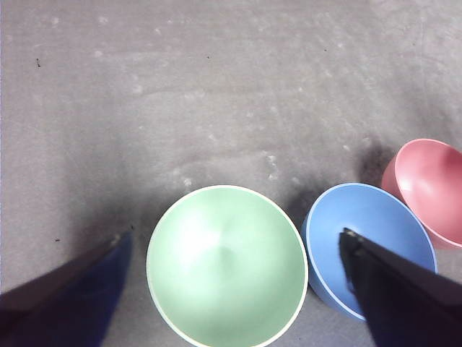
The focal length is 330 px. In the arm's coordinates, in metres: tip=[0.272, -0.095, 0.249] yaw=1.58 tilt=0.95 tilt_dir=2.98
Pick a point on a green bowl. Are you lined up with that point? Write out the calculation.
Green bowl: at (227, 267)
Going straight down, the gripper lands at: (188, 319)
Offset right in the picture ~ 0.043 m
Offset up in the picture ~ 0.061 m
Picture right, in the arm's axes = (cos(yaw), sin(yaw)) = (cos(1.58), sin(1.58)) = (-0.009, 1.000)
Picture up, in the arm's axes = (-sin(yaw), cos(yaw)) = (-1.000, -0.009)
Move = offset right * picture right + offset up * picture up = 0.043 * (-0.009, 1.000) + 0.061 * (-1.000, -0.009) = (-0.061, 0.042) m
Goal = tip + move = (0.272, -0.095) + (-0.061, 0.042) = (0.211, -0.053) m
Distance to move = sqrt((-0.061)**2 + 0.042**2) = 0.074 m
Lined up (within 0.02 m)? 0.074 >= 0.02, so no
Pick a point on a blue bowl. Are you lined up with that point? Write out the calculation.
Blue bowl: at (364, 209)
Going straight down, the gripper lands at: (188, 319)
Offset right in the picture ~ 0.209 m
Offset up in the picture ~ 0.134 m
Picture right, in the arm's axes = (cos(yaw), sin(yaw)) = (cos(1.58), sin(1.58)) = (-0.009, 1.000)
Picture up, in the arm's axes = (-sin(yaw), cos(yaw)) = (-1.000, -0.009)
Move = offset right * picture right + offset up * picture up = 0.209 * (-0.009, 1.000) + 0.134 * (-1.000, -0.009) = (-0.136, 0.208) m
Goal = tip + move = (0.272, -0.095) + (-0.136, 0.208) = (0.136, 0.113) m
Distance to move = sqrt((-0.136)**2 + 0.208**2) = 0.249 m
Lined up (within 0.02 m)? 0.249 >= 0.02, so no
